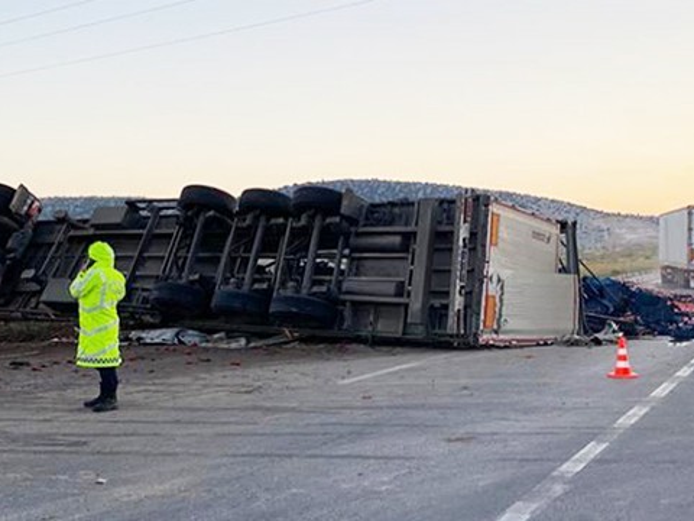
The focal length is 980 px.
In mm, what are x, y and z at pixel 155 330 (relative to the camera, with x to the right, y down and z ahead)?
(-3200, 1172, 16308)

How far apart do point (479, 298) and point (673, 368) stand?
124 inches

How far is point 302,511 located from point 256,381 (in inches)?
235

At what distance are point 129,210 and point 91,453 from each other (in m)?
11.4

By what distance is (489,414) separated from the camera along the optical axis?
338 inches

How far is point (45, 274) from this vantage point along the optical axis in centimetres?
1820

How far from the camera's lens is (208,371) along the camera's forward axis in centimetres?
1236

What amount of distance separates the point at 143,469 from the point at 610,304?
56.6 feet

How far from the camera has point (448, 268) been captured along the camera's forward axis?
1498 centimetres

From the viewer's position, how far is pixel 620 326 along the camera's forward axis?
2113 cm

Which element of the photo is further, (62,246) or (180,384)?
(62,246)

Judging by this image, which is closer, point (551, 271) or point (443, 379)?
point (443, 379)

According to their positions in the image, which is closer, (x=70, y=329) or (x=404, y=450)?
(x=404, y=450)

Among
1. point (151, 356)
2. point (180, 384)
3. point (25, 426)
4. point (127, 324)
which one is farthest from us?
point (127, 324)

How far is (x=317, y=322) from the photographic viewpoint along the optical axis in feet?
48.9

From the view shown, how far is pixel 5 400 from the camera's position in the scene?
392 inches

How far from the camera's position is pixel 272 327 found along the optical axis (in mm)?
15408

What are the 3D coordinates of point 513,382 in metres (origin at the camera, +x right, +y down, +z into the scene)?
(1.83, 1.34, 10.86)

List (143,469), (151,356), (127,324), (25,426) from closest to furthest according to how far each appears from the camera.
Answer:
(143,469) < (25,426) < (151,356) < (127,324)

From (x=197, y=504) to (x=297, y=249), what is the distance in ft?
34.3

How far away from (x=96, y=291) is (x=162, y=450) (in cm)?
236

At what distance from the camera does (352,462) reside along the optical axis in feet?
21.7

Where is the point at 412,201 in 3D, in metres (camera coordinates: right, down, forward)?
(1.04, -0.93, 15.64)
